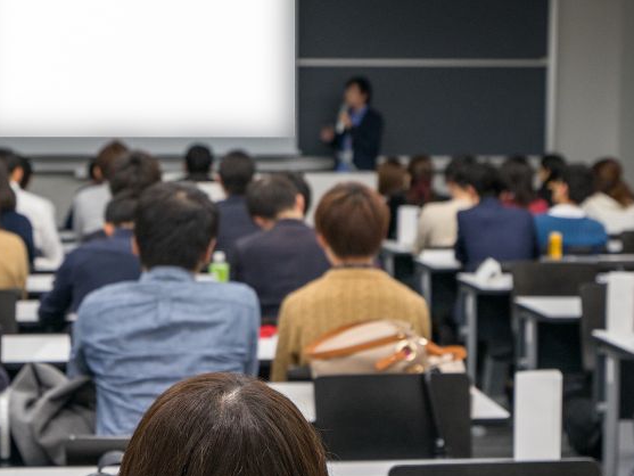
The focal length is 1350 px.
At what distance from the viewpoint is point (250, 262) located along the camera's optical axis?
5.52 metres

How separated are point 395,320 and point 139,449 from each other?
2542 mm

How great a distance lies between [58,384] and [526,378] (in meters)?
1.20

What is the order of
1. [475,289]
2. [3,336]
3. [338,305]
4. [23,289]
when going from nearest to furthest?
[338,305], [3,336], [23,289], [475,289]

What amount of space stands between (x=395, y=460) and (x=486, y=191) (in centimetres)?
455

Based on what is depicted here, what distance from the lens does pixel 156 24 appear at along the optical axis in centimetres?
1183

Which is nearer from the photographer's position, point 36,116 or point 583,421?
point 583,421

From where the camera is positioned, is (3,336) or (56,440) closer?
(56,440)

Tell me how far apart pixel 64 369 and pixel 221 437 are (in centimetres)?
309

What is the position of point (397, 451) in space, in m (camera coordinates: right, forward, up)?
(0.19, 3.18, -0.50)

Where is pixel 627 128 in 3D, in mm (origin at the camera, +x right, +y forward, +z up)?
(2869, 12857, 1014)

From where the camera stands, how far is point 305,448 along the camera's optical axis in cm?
129

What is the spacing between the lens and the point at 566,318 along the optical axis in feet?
18.2

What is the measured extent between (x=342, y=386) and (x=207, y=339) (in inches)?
15.5

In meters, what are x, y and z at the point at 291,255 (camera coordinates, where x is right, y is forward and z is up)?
(-0.10, 5.49, -0.07)

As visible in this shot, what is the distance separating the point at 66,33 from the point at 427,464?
985 cm

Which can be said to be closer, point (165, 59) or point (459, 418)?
point (459, 418)

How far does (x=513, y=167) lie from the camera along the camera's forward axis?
8.07 metres

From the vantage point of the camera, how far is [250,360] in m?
3.46

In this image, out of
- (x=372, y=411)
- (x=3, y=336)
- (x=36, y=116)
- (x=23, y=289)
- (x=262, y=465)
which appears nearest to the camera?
(x=262, y=465)

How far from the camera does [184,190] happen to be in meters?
3.65

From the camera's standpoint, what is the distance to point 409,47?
12477 millimetres

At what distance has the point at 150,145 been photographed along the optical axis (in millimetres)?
11952
